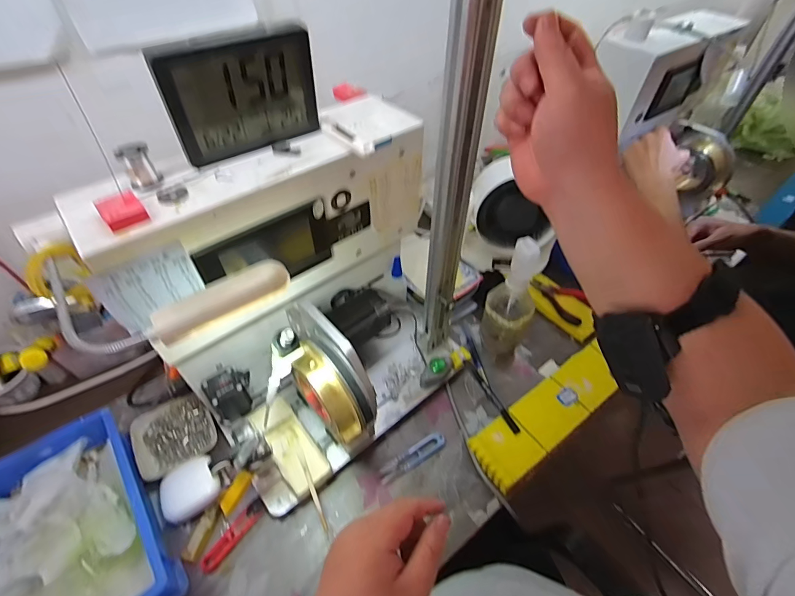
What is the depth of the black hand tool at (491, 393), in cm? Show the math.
Opposite edges: (466, 361), (518, 434)
Actual span across the line of sight ≈ 12.8 cm
Apparent span = √((518 − 466)² + (434 − 361)²) = 90 px
Focal length ≈ 390 px
Depth = focal length × actual span ÷ apparent span = 390 × 12.8 ÷ 90 = 55.5 cm
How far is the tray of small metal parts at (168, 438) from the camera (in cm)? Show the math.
Opposite edges: (133, 455), (212, 416)
Actual span across the line of sight ≈ 12.0 cm
Apparent span = √((212 − 133)² + (455 − 416)²) = 88 px
Depth = focal length × actual span ÷ apparent span = 390 × 12.0 ÷ 88 = 53.2 cm
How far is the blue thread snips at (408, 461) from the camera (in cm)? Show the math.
Opposite edges: (380, 479), (443, 437)
Actual span across the line of sight ≈ 10.4 cm
Apparent span = √((443 − 380)² + (479 − 437)²) = 76 px
Depth = focal length × actual span ÷ apparent span = 390 × 10.4 ÷ 76 = 53.4 cm
